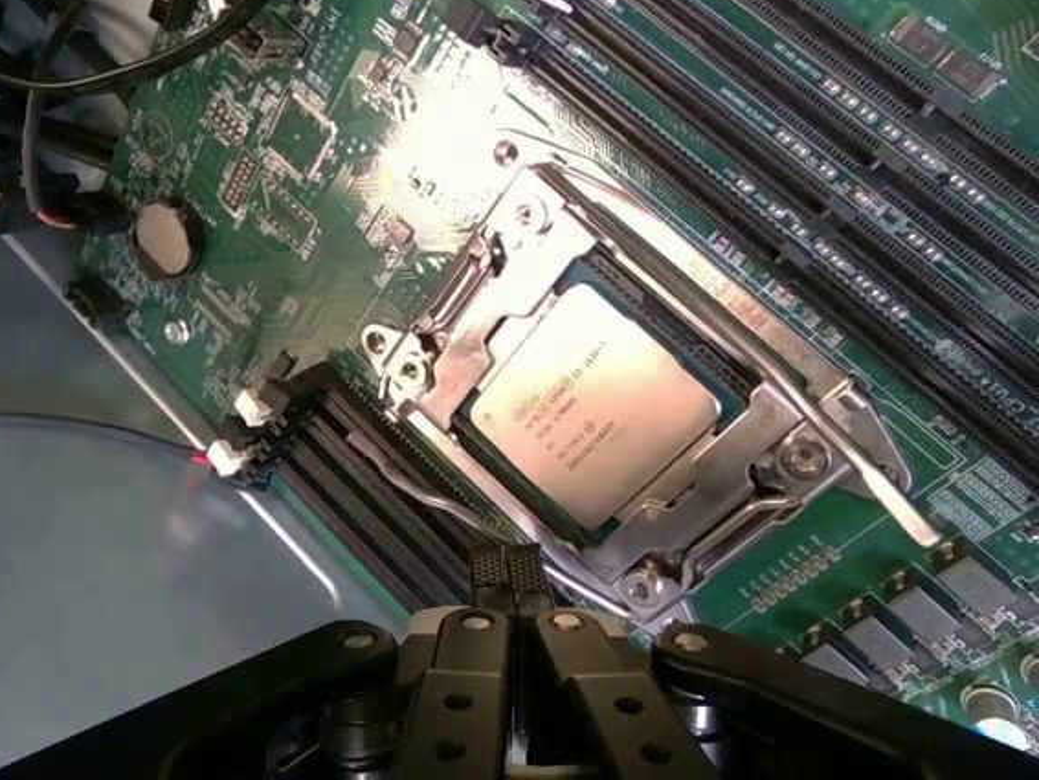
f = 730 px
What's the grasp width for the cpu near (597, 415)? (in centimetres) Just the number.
3.7
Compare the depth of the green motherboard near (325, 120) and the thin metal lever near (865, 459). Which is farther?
green motherboard
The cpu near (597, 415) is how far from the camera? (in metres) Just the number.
0.147
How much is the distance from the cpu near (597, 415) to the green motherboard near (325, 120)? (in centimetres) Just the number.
9.1
